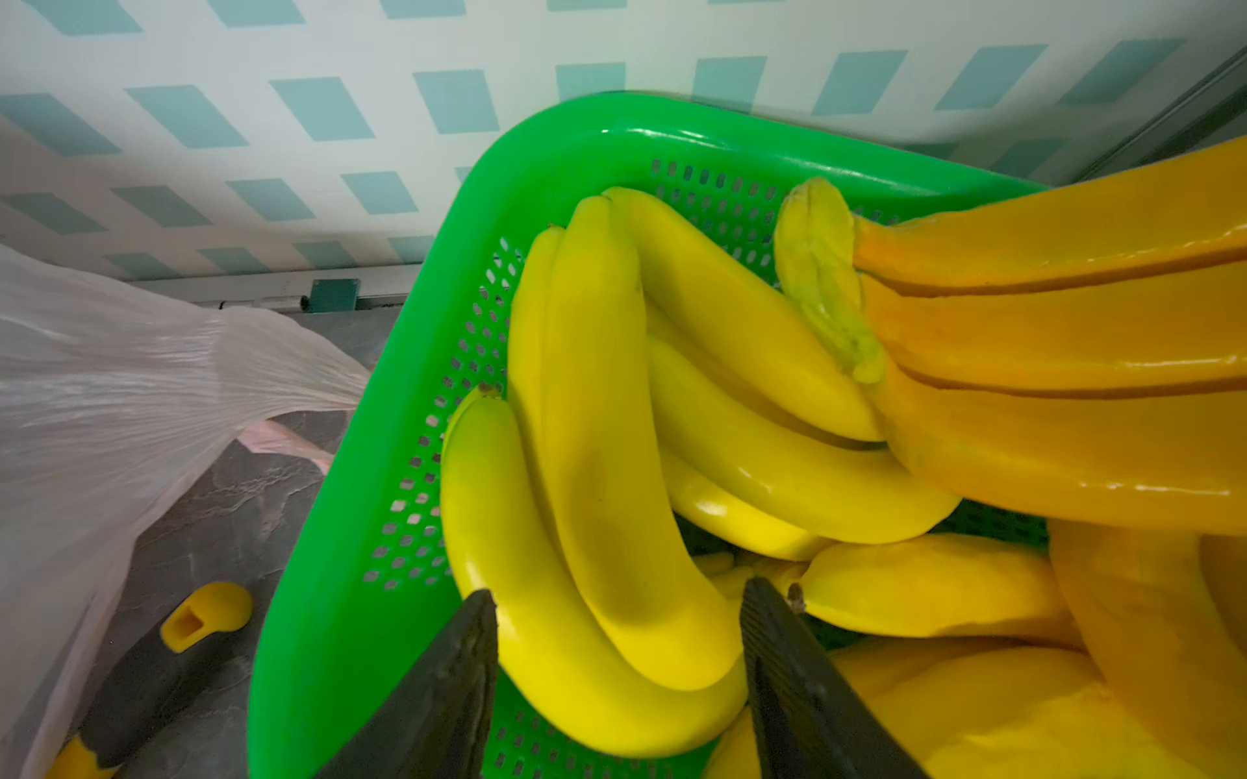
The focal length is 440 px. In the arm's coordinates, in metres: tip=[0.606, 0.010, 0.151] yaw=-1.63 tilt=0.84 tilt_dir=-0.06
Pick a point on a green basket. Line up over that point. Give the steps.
Green basket: at (351, 607)
Going straight down, the gripper lands at: (615, 615)
Error right in the picture ~ -0.080 m
Error up in the picture ~ 0.000 m
Picture right, in the arm's axes = (cos(yaw), sin(yaw)) = (cos(-1.63), sin(-1.63)) = (-0.059, -0.998)
Picture up, in the arm's axes = (-sin(yaw), cos(yaw)) = (0.998, -0.059)
Move = error right * picture right + error up * picture up = -0.080 * (-0.059, -0.998) + 0.000 * (0.998, -0.059) = (0.005, 0.080) m
Goal = tip + move = (0.606, 0.010) + (0.005, 0.080) = (0.611, 0.090) m
Length of the move = sqrt(0.005**2 + 0.080**2) = 0.080 m
Already lined up (within 0.02 m)? 0.080 >= 0.02, so no
